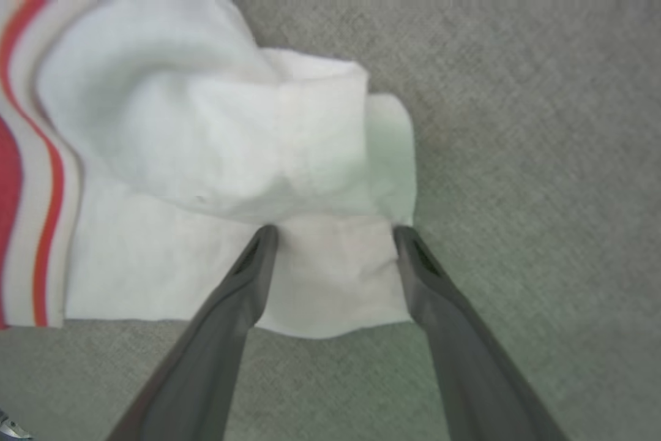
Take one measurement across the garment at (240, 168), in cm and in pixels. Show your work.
Actual size ≈ 12.8 cm
Edges: (22, 168), (413, 168)
Apparent size = 413 − 22 = 391 px
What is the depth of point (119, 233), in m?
0.100
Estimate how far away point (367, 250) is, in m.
0.099
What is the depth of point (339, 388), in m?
0.106
